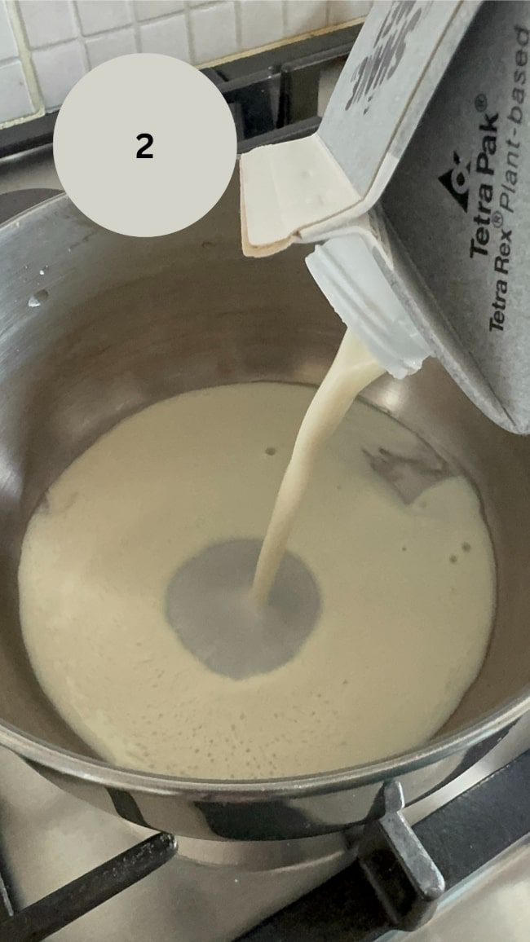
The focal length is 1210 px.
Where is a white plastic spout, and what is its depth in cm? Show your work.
Position in the image: (368, 303)
Endpoints: (324, 243), (415, 371)
Size in pixels = √((415 - 324)² + (371 - 243)²) = 157 px
True size ≈ 3.4 cm
Distance = focal length · true size / size in pixels = 1210 · 3.4 / 157 = 26.2 cm
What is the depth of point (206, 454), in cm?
37.1
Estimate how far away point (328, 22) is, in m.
0.380
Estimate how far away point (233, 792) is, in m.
0.218
